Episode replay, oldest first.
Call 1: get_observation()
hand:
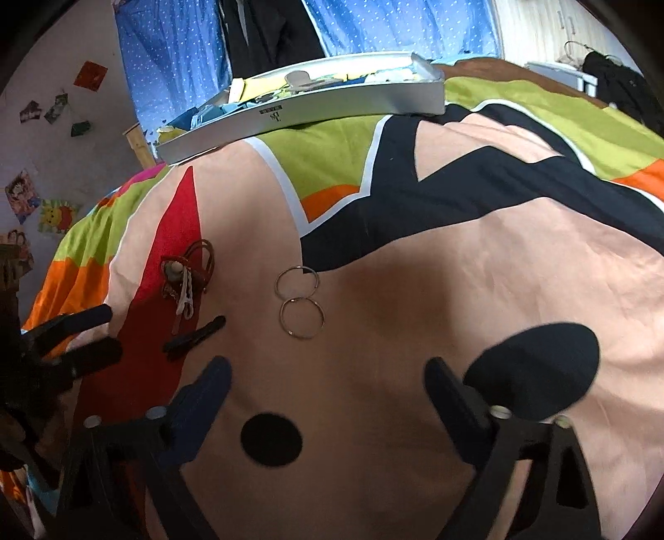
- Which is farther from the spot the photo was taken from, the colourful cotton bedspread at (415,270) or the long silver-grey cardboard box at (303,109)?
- the long silver-grey cardboard box
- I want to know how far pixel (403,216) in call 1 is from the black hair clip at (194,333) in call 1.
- about 0.179 meters
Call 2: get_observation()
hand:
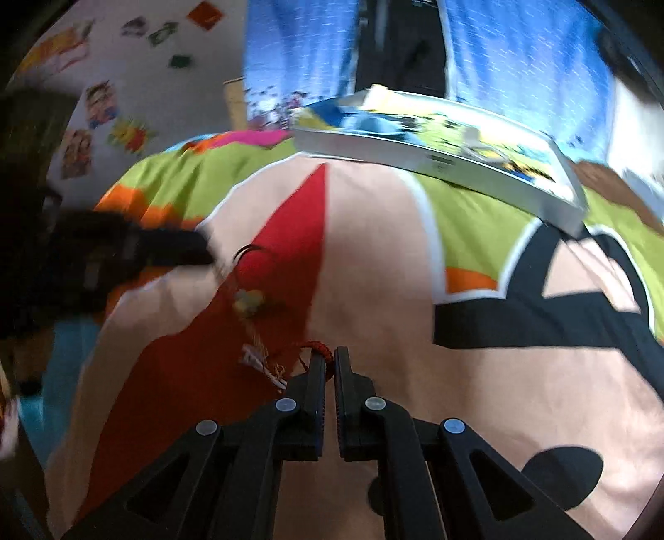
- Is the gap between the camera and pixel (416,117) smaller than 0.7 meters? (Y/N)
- Y
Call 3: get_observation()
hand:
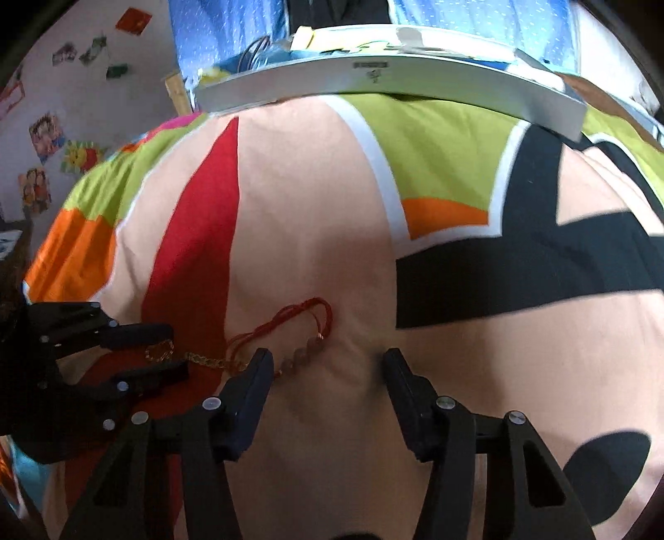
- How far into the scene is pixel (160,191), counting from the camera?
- about 0.191 meters
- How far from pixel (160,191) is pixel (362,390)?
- about 0.238 meters
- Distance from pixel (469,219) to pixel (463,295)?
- about 0.041 meters
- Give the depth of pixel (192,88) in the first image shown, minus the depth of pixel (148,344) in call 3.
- 0.595 meters
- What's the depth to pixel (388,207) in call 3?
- about 0.136 meters
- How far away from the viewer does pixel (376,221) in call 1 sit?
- about 0.172 meters
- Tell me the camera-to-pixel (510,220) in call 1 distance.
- about 0.133 meters
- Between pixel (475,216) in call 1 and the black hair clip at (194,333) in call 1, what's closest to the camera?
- pixel (475,216) in call 1
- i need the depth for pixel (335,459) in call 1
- about 0.096 meters
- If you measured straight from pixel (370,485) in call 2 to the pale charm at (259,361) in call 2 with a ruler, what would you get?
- about 0.116 meters
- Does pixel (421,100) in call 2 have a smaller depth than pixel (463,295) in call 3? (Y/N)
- N
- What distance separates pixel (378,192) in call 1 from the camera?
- about 0.178 meters
